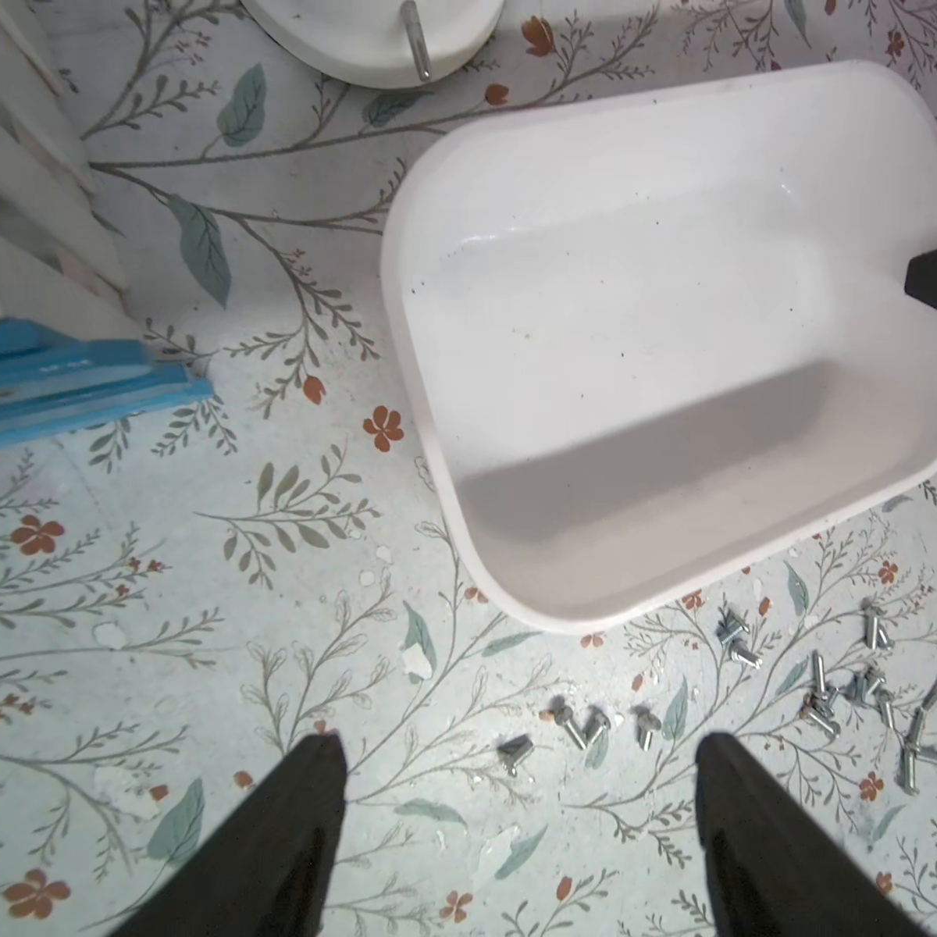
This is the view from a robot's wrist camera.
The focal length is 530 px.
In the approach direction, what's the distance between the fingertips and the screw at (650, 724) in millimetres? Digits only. 121
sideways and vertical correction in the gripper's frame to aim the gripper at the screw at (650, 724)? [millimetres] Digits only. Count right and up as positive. (+60, -144)
